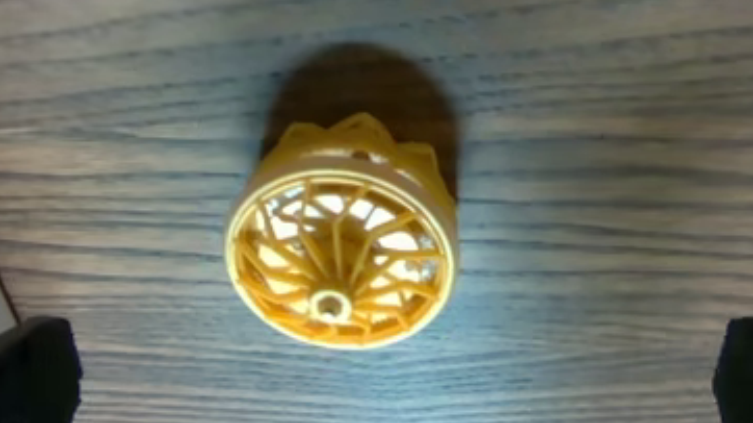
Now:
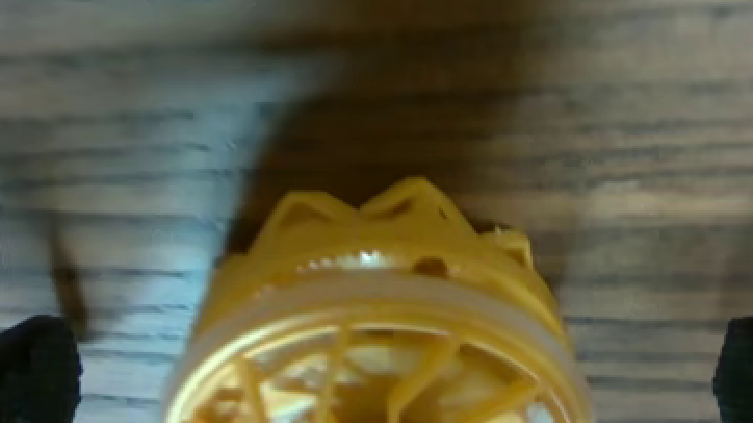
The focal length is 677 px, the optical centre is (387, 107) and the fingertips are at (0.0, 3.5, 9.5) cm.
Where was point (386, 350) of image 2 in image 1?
[332, 197]
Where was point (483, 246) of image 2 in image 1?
[395, 148]
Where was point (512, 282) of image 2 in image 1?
[406, 164]
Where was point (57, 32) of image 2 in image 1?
[160, 38]
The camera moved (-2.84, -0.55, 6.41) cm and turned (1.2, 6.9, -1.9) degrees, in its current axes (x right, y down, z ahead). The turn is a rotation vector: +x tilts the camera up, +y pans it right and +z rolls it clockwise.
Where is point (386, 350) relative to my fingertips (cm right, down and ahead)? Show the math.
Same point in image 1: (332, 197)
Lens distortion: small
Without the rotation = (332, 197) rotated by (-1.2, -6.9, 1.9) degrees = (245, 210)
Parallax in x = 245 - 386 = -141 px
Pixels from centre = 245 - 387 = -142 px
Depth = (focal length × move right - pixels from centre × move ahead) / parallax = (677 × (-2.84) - (-142) × 6.41) / (-141) = (-1922.68 - (-910.22)) / (-141) = -1012.46 / (-141) = 7.2 cm
Right of the camera = (x - centre x) × depth / focal length = (386 - 387) × 7.2 / 677 = 0.0 cm
Down from the camera = (y - centre y) × depth / focal length = (350 - 107) × 7.2 / 677 = 2.6 cm
Offset = (right, down, depth) - fingertips = (0.0, 2.6, 7.2) - (0.0, 3.5, 9.5) = (0.0, -0.9, -2.3) cm
Between the fingers? maybe
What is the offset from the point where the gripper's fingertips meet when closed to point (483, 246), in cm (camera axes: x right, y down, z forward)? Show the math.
Same point in image 1: (395, 148)
Lens distortion: small
Without the rotation = (395, 148) rotated by (-1.2, -6.9, 1.9) degrees = (312, 161)
Parallax in x = 312 - 483 = -171 px
Pixels from centre = 312 - 387 = -75 px
Depth = (focal length × move right - pixels from centre × move ahead) / parallax = (677 × (-2.84) - (-75) × 6.41) / (-171) = (-1922.68 - (-480.75)) / (-171) = -1441.93 / (-171) = 8.4 cm
Right of the camera = (x - centre x) × depth / focal length = (483 - 387) × 8.4 / 677 = 1.2 cm
Down from the camera = (y - centre y) × depth / focal length = (246 - 107) × 8.4 / 677 = 1.7 cm
Offset = (right, down, depth) - fingertips = (1.2, 1.7, 8.4) - (0.0, 3.5, 9.5) = (1.2, -1.8, -1.1) cm
Between the fingers? no
